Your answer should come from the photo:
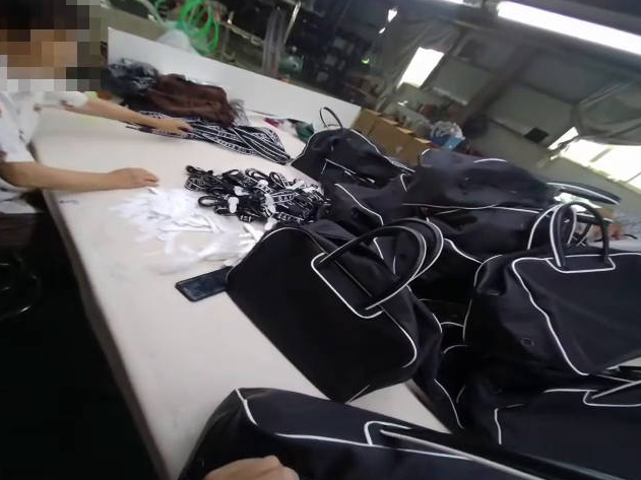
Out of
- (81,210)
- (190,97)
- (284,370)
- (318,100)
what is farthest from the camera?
(318,100)

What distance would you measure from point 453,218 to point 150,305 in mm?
738

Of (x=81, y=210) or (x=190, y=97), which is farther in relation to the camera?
(x=190, y=97)

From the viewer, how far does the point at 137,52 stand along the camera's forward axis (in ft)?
5.097

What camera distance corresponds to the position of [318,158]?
1.533m

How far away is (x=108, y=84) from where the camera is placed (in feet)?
4.833

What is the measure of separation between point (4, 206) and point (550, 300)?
133.8 centimetres

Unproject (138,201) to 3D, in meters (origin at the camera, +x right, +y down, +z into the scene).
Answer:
(-0.532, -0.141, 0.945)

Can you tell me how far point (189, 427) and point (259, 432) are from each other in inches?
12.17

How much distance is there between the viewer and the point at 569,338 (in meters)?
0.538

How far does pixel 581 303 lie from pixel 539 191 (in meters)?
0.349

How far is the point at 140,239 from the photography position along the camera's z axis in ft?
2.682

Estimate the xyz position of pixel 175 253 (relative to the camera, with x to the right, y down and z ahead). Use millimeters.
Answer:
(-368, 50, 807)

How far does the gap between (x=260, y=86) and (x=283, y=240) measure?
74.94 inches

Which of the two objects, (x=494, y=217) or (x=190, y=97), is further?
(x=190, y=97)

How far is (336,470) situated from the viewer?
0.834 feet

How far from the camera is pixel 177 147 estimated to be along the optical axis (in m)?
1.451

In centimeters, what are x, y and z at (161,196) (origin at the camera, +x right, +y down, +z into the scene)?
(-51.0, -17.9, 104.3)

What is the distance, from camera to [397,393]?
690mm

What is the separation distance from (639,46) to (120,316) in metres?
1.524

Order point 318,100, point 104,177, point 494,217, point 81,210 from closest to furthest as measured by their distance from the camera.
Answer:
point 494,217, point 81,210, point 104,177, point 318,100

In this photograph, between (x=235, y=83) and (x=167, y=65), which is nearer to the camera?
(x=167, y=65)

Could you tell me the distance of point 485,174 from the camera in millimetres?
752
